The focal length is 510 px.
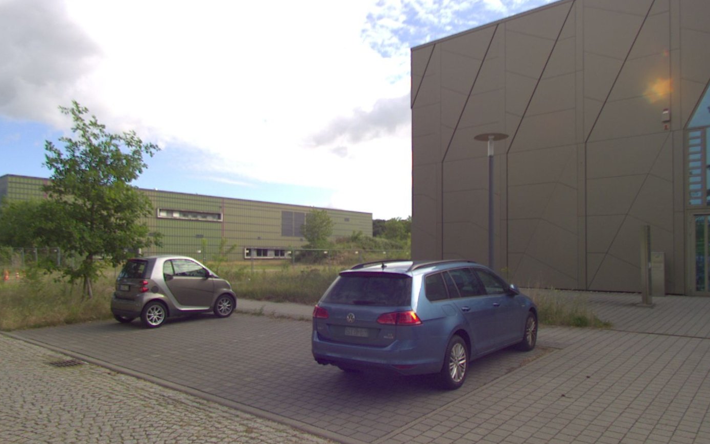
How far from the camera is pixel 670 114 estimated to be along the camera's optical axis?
16044 mm

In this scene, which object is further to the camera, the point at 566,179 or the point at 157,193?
the point at 157,193

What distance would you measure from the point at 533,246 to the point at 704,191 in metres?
5.21

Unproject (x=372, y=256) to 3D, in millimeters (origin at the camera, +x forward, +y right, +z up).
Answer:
(74660, 2541, -4953)

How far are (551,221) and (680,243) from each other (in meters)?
3.83

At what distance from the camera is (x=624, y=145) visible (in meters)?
16.8

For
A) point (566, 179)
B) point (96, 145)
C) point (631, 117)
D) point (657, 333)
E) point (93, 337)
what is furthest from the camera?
point (566, 179)

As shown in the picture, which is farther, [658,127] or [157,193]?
[157,193]

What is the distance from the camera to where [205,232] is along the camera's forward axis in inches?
2987

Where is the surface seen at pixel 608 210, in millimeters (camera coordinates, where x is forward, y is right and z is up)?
(17003, 8263, 332)

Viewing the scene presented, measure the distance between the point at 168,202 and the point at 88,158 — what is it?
60676 millimetres

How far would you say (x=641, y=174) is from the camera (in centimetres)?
1647

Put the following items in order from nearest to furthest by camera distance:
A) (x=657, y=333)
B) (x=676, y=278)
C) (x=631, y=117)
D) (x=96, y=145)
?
1. (x=657, y=333)
2. (x=96, y=145)
3. (x=676, y=278)
4. (x=631, y=117)

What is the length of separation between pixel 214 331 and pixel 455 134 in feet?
44.6

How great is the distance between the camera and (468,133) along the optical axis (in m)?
20.4

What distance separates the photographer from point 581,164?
17603 millimetres

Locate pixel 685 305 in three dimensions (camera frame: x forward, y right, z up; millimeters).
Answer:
(13162, 8351, -2081)

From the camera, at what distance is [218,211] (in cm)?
7786

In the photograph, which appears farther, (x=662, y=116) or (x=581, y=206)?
(x=581, y=206)

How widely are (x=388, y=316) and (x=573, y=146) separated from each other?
1457 cm

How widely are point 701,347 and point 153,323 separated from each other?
1031 centimetres

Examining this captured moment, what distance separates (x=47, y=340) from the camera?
9680 millimetres

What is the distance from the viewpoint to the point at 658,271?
15397 millimetres
